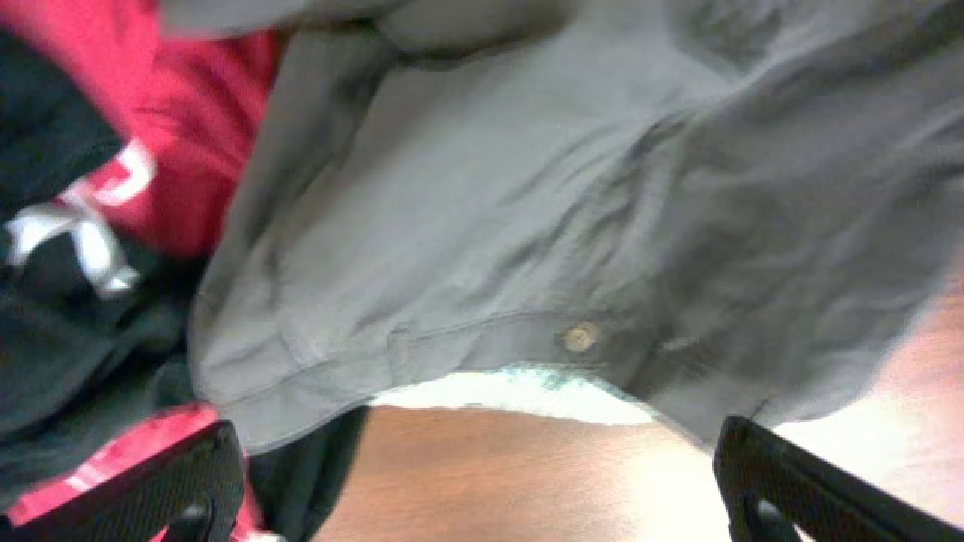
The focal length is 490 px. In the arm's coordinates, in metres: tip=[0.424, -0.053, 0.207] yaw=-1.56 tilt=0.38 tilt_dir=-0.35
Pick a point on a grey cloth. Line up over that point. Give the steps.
Grey cloth: pixel (640, 200)
Where the gripper would land: (437, 299)
Gap right in the image ≈ 0.135 m
Gap up in the image ≈ 0.058 m
Image right, in the arm's axes = (cos(yaw), sin(yaw)) = (cos(-1.56), sin(-1.56)) = (0.011, -1.000)
Image up, in the arm's axes = (-sin(yaw), cos(yaw)) = (1.000, 0.011)
Move = gap right × image right + gap up × image up = 0.135 × (0.011, -1.000) + 0.058 × (1.000, 0.011) = (0.059, -0.134) m
Goal = tip + move = (0.424, -0.053) + (0.059, -0.134) = (0.483, -0.187) m
Length of the move = √(0.059² + (-0.134)²) = 0.146 m
Lined up before the move (within 0.02 m)? 0.146 ≥ 0.02, so no
